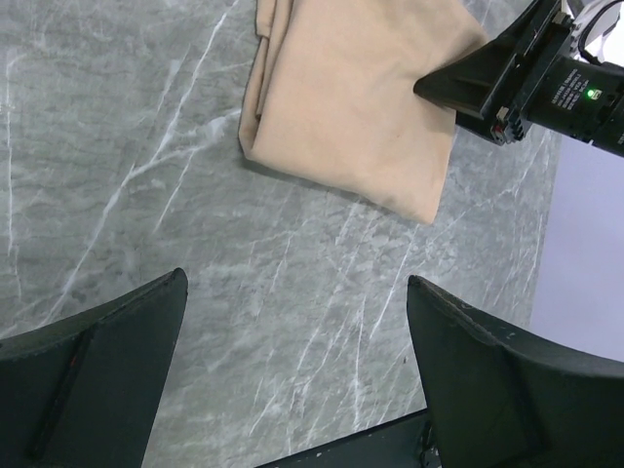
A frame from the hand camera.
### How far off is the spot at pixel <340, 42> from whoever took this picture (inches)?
Approximately 11.4 inches.

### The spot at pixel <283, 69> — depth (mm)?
259 millimetres or so.

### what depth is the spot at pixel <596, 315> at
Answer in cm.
The camera is 68.3 centimetres from the spot at pixel <596, 315>.

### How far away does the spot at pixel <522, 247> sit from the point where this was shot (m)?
0.660 metres from the camera.

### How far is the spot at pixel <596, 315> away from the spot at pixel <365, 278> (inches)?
About 22.1 inches.

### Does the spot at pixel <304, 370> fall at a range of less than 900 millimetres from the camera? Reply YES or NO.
YES

